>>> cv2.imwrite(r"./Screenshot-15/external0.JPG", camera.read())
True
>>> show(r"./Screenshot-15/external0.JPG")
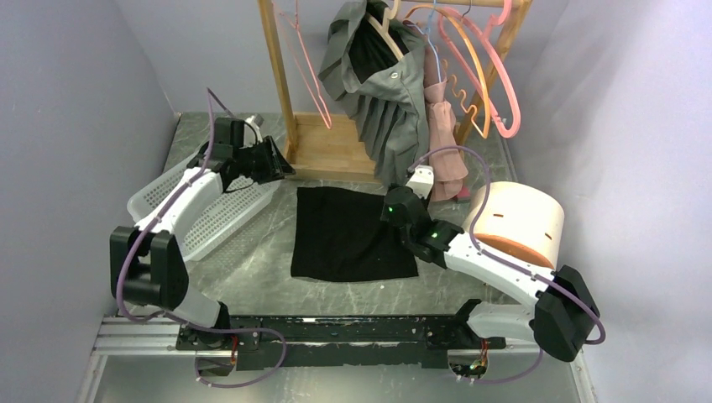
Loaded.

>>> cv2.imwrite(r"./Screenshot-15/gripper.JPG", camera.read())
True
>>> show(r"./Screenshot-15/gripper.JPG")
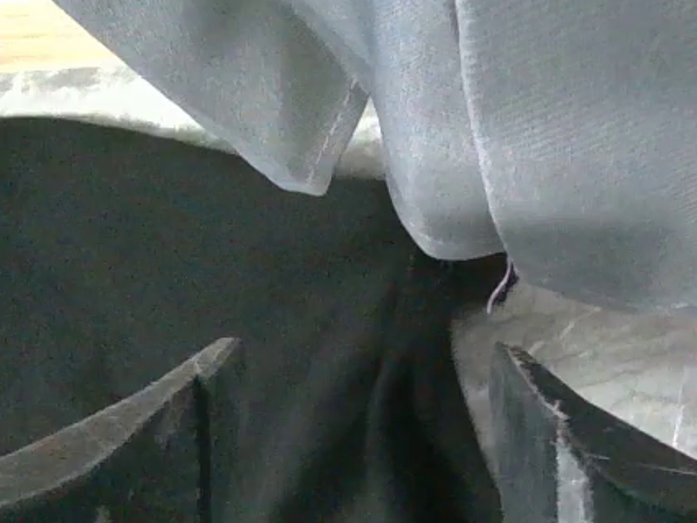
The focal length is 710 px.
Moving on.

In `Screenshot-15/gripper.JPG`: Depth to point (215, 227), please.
approx. 31.4 cm
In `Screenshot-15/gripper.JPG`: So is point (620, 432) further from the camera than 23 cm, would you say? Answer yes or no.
no
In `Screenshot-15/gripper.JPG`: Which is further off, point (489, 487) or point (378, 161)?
point (378, 161)
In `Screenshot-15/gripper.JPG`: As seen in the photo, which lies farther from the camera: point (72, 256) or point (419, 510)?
point (72, 256)
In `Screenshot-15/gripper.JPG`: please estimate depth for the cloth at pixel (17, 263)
approx. 32.8 cm
